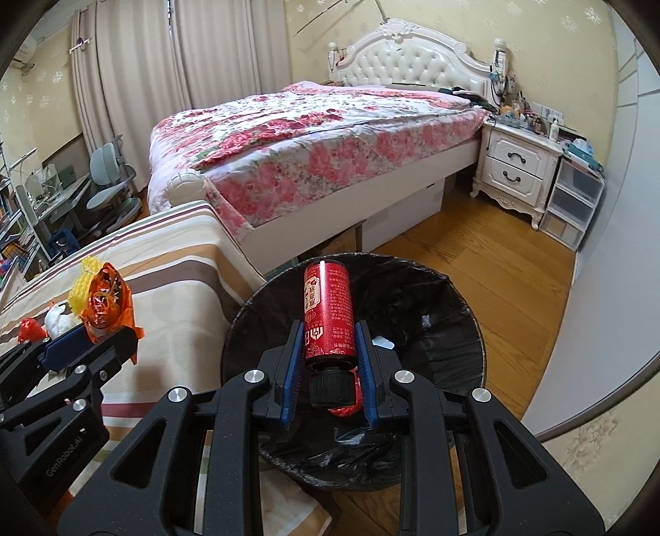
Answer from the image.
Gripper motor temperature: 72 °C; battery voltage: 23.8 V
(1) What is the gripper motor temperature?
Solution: The gripper motor temperature is 72 °C.
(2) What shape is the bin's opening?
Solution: The bin's opening is round.
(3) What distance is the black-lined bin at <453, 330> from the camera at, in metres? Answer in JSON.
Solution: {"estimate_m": 0.253}
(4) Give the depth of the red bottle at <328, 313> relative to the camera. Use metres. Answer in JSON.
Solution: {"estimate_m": 0.111}
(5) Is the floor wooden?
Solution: Yes, the floor looks wooden.
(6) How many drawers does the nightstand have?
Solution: Two drawers.
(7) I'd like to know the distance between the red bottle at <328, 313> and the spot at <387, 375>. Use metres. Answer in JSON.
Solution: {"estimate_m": 0.040}
